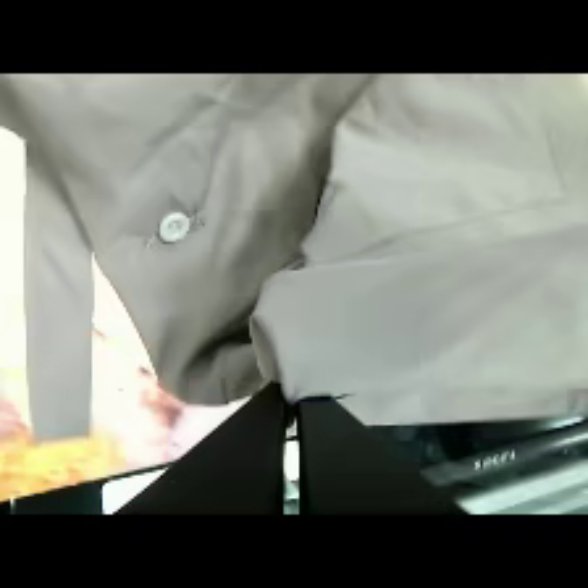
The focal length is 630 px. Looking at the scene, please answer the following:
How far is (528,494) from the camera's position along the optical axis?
367 mm

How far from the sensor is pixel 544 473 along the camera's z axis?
369mm

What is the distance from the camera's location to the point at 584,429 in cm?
37.2

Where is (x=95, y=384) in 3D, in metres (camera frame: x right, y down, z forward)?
(-0.067, 0.030, 0.238)

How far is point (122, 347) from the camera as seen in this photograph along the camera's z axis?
0.781ft

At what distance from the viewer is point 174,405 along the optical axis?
0.252m

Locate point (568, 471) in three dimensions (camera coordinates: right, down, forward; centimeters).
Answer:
(17.4, 9.9, 37.3)

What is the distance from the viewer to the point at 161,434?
253mm

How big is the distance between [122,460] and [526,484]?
24.1cm

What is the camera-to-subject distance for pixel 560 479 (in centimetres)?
37.2

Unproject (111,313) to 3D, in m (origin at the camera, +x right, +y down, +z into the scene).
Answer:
(-0.060, 0.004, 0.232)

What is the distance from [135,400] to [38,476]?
46mm

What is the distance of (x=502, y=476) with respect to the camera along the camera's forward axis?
14.25 inches

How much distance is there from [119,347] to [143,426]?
1.36 inches

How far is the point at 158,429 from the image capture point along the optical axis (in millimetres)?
252
